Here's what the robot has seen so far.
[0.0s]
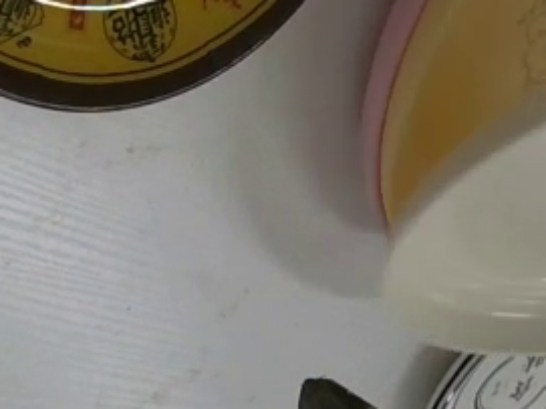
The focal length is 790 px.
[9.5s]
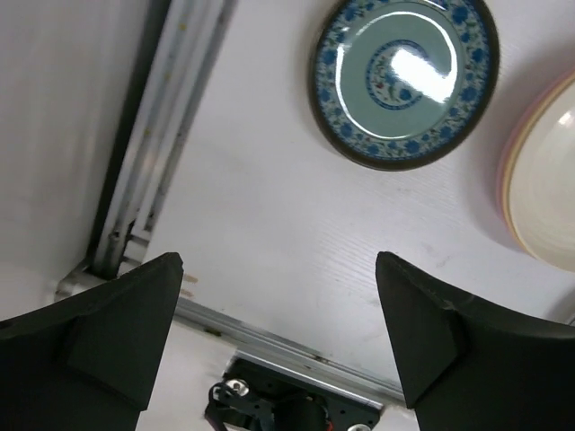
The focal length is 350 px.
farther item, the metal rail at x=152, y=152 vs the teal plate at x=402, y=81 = metal rail
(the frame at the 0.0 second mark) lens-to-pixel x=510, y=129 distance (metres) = 0.239
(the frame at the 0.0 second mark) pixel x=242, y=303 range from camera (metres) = 0.329
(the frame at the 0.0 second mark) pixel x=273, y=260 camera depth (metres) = 0.325
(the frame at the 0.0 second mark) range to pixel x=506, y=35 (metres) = 0.306
